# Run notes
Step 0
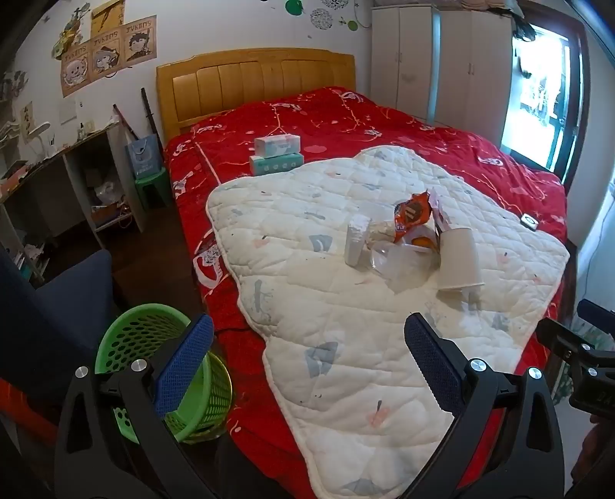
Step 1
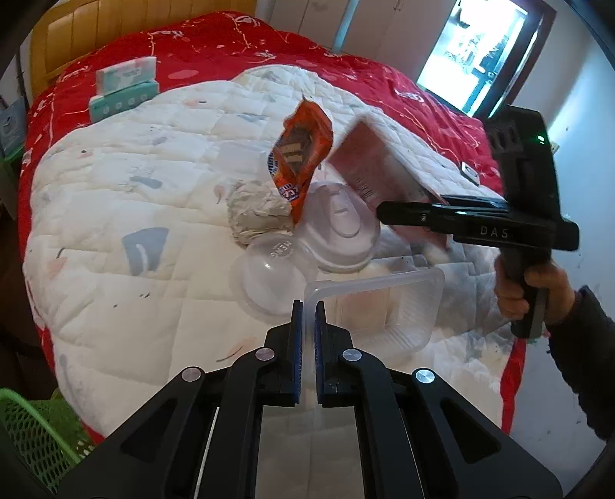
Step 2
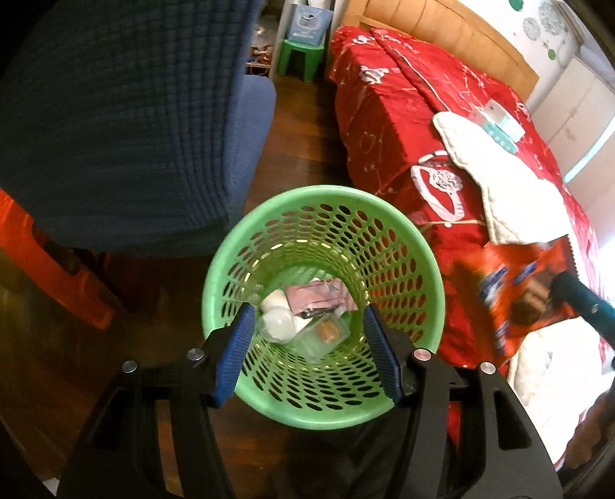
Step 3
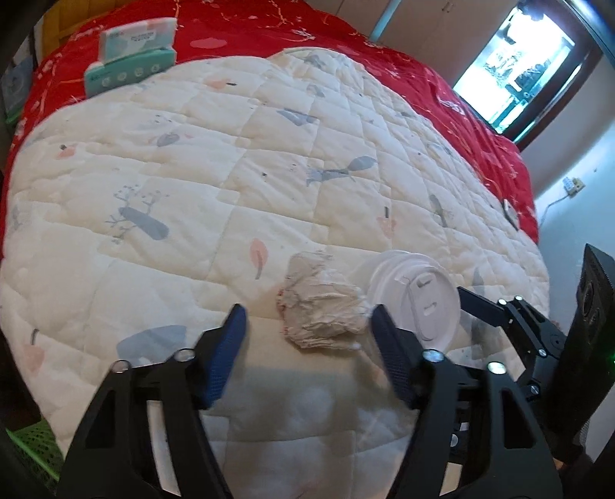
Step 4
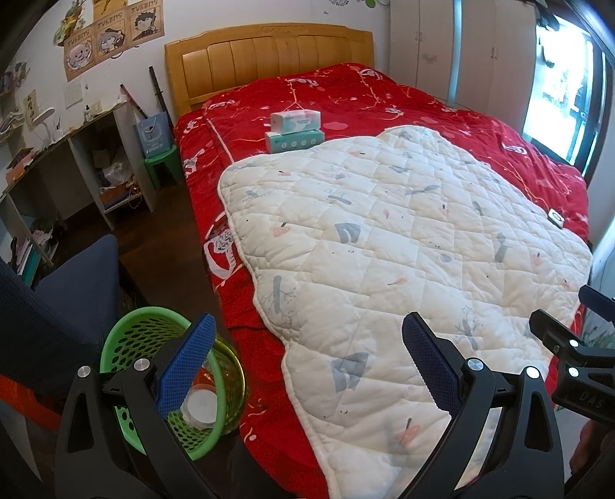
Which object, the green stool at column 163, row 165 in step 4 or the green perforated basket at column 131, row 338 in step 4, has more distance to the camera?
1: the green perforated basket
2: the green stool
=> 2
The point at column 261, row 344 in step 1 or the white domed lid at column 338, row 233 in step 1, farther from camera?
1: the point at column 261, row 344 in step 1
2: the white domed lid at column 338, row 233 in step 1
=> 2
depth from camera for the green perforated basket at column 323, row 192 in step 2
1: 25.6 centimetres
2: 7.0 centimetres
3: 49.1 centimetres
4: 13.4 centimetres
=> 1
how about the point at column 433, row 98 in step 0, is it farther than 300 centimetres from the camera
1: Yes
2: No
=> 2
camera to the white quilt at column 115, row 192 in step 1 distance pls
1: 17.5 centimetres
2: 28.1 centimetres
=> 1
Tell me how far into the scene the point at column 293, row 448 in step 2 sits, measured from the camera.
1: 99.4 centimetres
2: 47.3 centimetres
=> 2
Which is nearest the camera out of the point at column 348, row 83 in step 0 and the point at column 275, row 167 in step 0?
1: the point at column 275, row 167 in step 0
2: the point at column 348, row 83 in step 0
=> 1
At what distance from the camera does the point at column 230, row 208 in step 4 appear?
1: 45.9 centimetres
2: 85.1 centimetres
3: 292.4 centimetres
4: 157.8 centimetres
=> 1
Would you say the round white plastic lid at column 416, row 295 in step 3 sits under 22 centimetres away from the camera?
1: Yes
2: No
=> 1
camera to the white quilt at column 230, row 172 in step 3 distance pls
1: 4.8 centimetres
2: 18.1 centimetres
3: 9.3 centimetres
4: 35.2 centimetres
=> 2
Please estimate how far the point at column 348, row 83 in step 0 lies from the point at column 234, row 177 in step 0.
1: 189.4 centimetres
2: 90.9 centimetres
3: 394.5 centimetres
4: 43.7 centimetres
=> 1
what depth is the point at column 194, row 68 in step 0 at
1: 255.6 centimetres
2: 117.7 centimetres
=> 2
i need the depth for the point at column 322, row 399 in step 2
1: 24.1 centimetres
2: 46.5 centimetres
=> 1
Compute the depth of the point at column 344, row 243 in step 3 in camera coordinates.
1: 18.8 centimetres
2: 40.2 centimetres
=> 1
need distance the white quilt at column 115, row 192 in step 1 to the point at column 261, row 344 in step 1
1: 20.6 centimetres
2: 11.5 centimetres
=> 1
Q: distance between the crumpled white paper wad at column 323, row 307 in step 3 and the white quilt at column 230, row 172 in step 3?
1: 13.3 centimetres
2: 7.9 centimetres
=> 1
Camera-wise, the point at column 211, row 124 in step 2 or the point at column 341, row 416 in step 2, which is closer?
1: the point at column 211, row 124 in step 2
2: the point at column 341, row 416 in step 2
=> 1
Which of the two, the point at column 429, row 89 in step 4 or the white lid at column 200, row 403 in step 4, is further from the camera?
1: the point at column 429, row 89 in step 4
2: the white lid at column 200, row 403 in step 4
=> 1
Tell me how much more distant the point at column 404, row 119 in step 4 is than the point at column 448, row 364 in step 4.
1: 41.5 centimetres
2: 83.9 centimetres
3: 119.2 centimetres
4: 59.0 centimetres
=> 2
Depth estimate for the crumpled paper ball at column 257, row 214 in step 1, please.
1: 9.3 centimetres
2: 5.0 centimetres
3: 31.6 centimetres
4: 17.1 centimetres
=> 4
